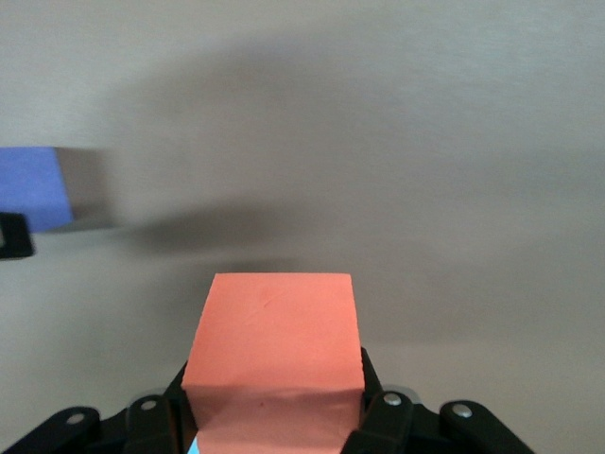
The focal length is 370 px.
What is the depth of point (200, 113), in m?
0.245
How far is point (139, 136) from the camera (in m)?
0.252
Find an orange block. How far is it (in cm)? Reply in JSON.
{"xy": [274, 377], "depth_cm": 12.3}
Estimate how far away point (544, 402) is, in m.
0.284
